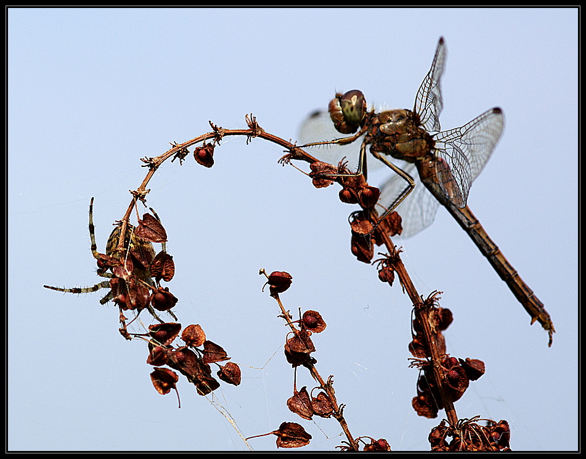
Prompt: The withered flower cluster @ [304, 359] — how wide is it in reality?
Response: 1.1 centimeters

Prompt: How wide does the hand have to open to take the spider?
Response: 1.6 centimeters

Prompt: Distance between the dried plant stem @ [387, 243] and the spider @ [123, 269] please
Response: 3.4 centimeters

Prompt: How far off is the withered flower cluster @ [304, 359] from whoever took this picture?
Response: 8.6 centimeters

Prompt: Find the distance between the spider and the camera.
Response: 8.2 centimeters

